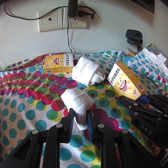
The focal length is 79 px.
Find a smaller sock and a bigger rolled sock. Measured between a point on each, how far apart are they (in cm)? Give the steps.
Smaller sock: at (78, 103), depth ≈ 10.5 cm
Bigger rolled sock: at (87, 72), depth ≈ 17.0 cm
Gap in the image plane ≈ 5.9 cm
Depth gap = 17.0 − 10.5 = 6.5 cm
Total distance = √(gap in the image plane² + depth gap²) = √(5.9² + 6.5²) = 8.8 cm
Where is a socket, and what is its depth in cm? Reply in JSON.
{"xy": [76, 21], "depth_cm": 19.8}
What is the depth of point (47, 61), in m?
0.207
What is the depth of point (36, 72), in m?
0.225
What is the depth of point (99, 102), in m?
0.170
